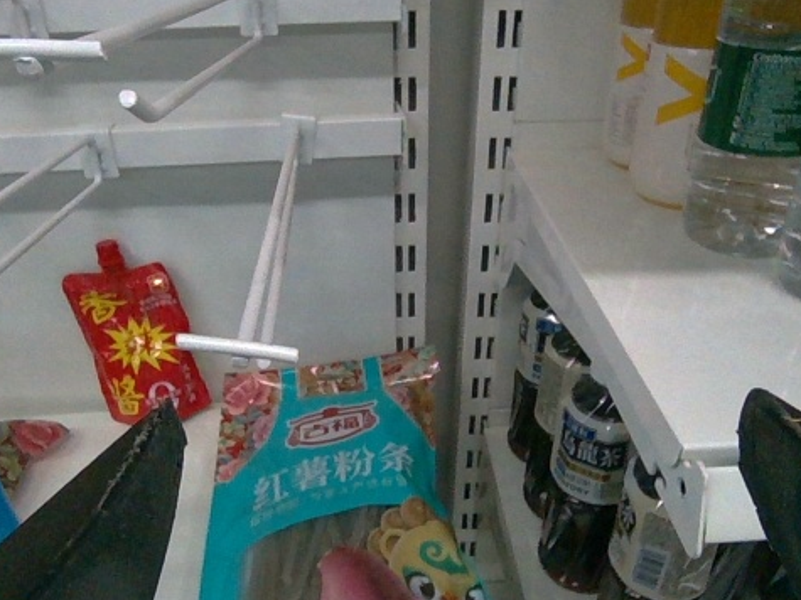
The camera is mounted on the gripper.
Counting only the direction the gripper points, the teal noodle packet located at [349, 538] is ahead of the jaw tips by 22.4 cm.
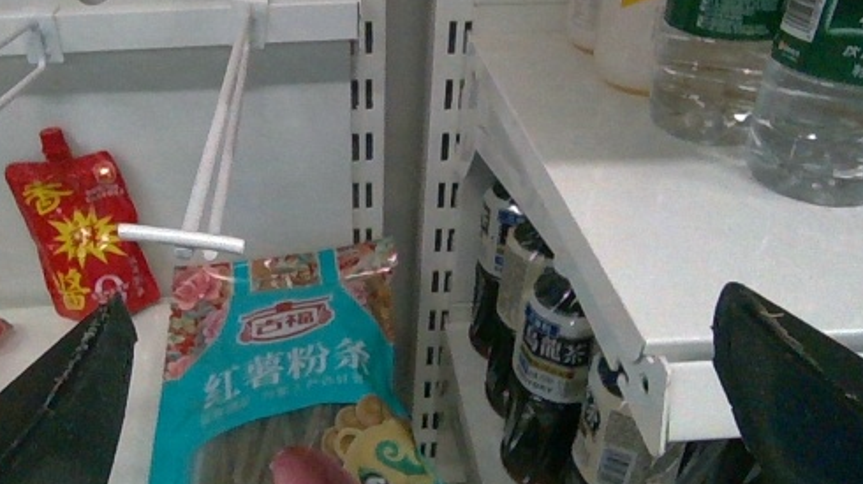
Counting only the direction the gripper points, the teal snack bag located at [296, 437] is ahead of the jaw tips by 22.8 cm.
